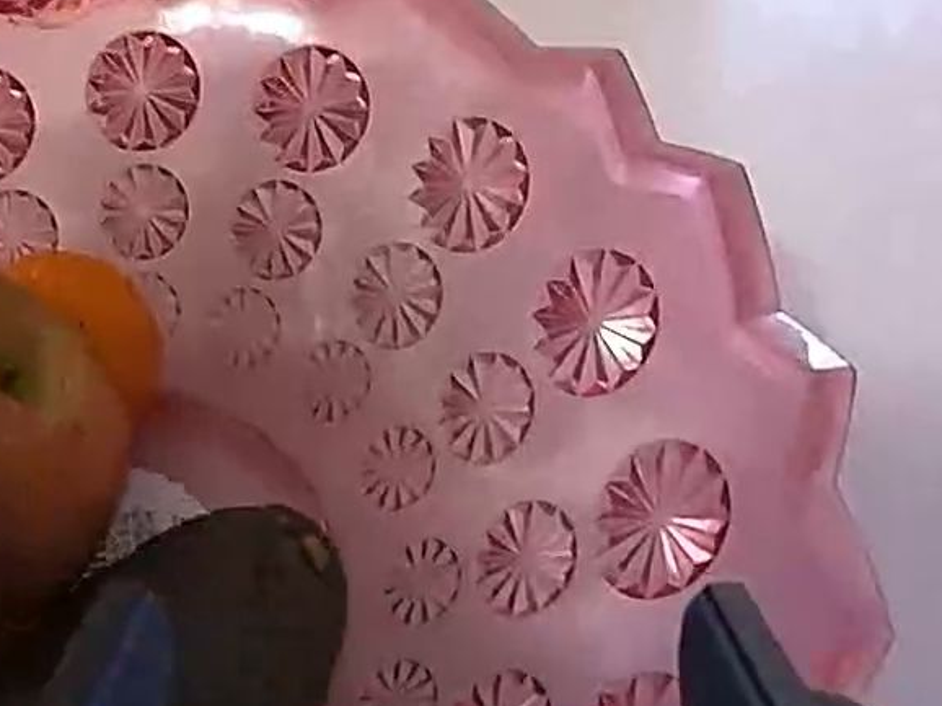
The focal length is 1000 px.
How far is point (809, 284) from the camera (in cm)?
25.2
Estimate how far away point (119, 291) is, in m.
0.205
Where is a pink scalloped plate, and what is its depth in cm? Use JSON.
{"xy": [478, 323], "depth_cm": 20.9}
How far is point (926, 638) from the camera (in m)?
0.201
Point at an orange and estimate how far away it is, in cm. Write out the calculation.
Pixel: (142, 353)
Edges: (43, 252), (161, 379)
Span in pixels = sqrt((161 - 43)**2 + (379 - 252)**2) = 173 px
Physical span ~ 3.8 cm
Depth = focal length * physical span / span in pixels = 1000 * 3.8 / 173 = 22.0 cm
